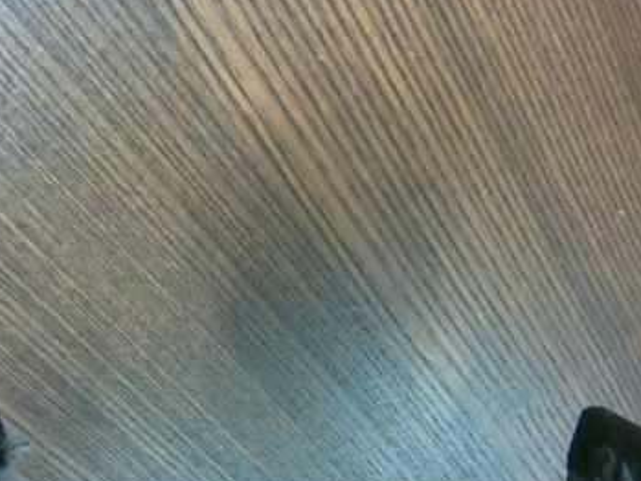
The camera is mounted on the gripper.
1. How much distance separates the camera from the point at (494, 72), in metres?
0.143 m from the camera.
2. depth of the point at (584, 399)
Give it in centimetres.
Roughly 18.5 cm from the viewpoint.
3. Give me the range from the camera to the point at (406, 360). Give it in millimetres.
166 mm or so.
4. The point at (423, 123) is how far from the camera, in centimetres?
About 14.4 cm.
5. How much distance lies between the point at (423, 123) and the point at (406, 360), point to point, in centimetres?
6.5 cm
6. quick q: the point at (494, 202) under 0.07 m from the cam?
no
